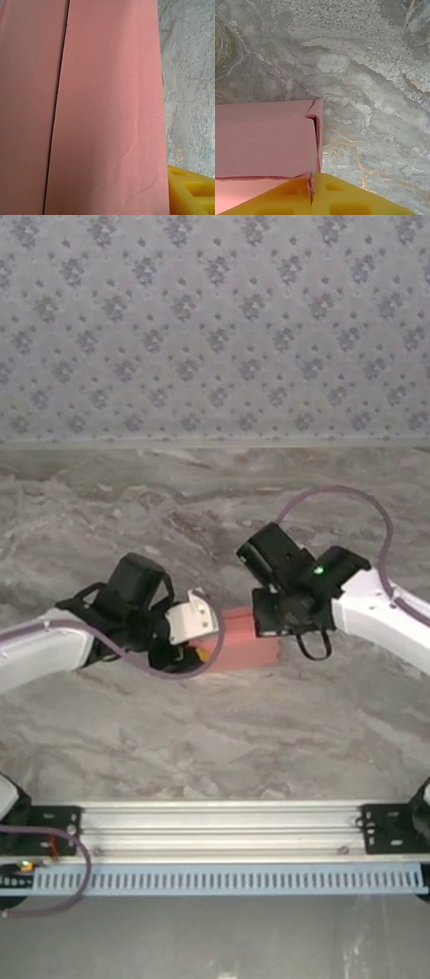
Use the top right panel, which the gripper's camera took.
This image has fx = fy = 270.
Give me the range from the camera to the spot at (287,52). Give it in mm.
Around 205 millimeters.
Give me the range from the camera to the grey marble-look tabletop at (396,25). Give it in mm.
Around 203 millimeters.
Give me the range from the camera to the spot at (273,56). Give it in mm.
Around 205 millimeters.
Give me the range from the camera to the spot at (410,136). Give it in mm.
Around 214 millimeters.
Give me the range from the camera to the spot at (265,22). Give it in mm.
Around 202 millimeters.
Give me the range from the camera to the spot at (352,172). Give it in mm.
Around 218 millimeters.
